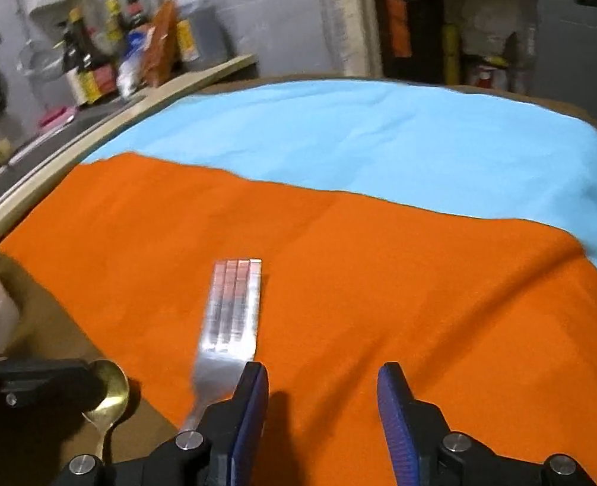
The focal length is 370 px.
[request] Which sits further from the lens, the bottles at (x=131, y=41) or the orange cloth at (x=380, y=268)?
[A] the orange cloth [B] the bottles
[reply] B
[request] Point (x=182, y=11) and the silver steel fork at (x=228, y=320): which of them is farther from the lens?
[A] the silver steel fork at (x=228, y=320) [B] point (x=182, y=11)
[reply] B
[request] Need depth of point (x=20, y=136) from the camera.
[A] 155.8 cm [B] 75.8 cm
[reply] B
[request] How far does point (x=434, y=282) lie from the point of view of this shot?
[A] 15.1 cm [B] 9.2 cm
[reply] A
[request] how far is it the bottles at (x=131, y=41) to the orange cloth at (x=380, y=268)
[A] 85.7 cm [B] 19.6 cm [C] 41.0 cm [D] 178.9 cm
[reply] A
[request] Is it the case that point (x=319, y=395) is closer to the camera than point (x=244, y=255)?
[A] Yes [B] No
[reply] A
